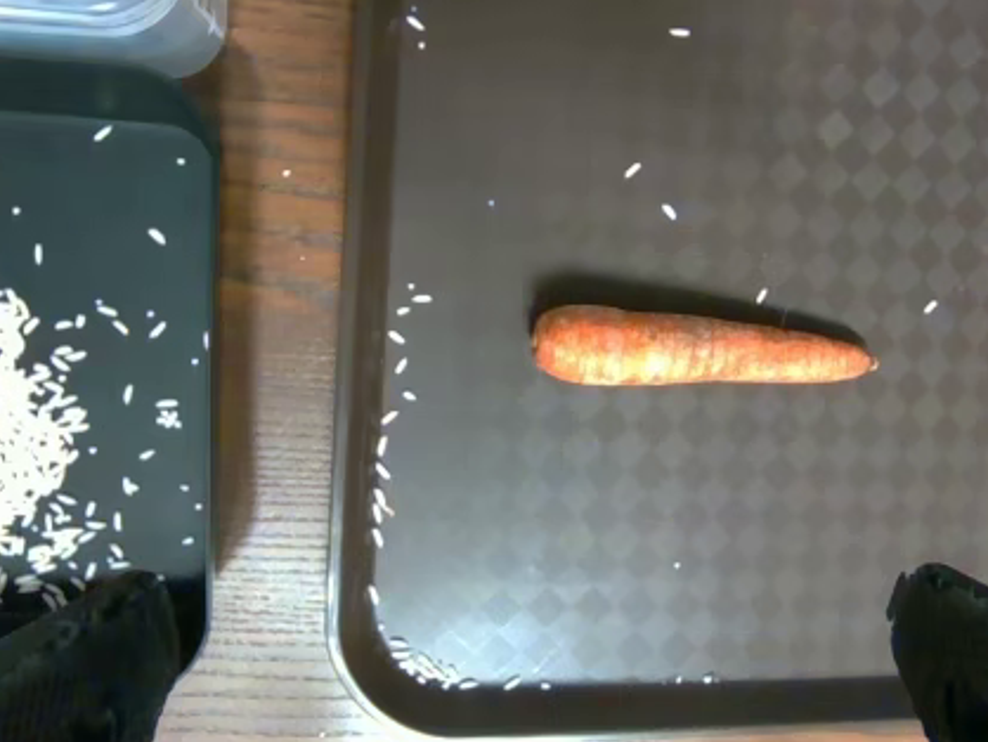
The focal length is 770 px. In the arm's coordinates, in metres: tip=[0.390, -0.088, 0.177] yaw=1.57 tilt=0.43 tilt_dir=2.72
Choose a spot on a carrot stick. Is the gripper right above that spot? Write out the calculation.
Carrot stick: at (603, 346)
Spot straight below the gripper: (431, 400)
Offset right in the picture ~ 0.057 m
Offset up in the picture ~ 0.020 m
Picture right, in the arm's axes = (cos(yaw), sin(yaw)) = (cos(1.57), sin(1.57)) = (0.001, 1.000)
Picture up, in the arm's axes = (-sin(yaw), cos(yaw)) = (-1.000, 0.001)
Move = offset right * picture right + offset up * picture up = 0.057 * (0.001, 1.000) + 0.020 * (-1.000, 0.001) = (-0.020, 0.057) m
Goal = tip + move = (0.390, -0.088) + (-0.020, 0.057) = (0.370, -0.031) m
Distance to move = sqrt((-0.020)**2 + 0.057**2) = 0.060 m
Lined up (within 0.02 m)? 0.060 >= 0.02, so no
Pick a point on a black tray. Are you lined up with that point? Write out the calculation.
Black tray: at (741, 114)
Spot straight below the gripper: (431, 400)
Offset right in the picture ~ 0.112 m
Offset up in the picture ~ 0.104 m
Picture right, in the arm's axes = (cos(yaw), sin(yaw)) = (cos(1.57), sin(1.57)) = (0.001, 1.000)
Picture up, in the arm's axes = (-sin(yaw), cos(yaw)) = (-1.000, 0.001)
Move = offset right * picture right + offset up * picture up = 0.112 * (0.001, 1.000) + 0.104 * (-1.000, 0.001) = (-0.104, 0.112) m
Goal = tip + move = (0.390, -0.088) + (-0.104, 0.112) = (0.286, 0.024) m
Distance to move = sqrt((-0.104)**2 + 0.112**2) = 0.153 m
Lined up (within 0.02 m)? 0.153 >= 0.02, so no
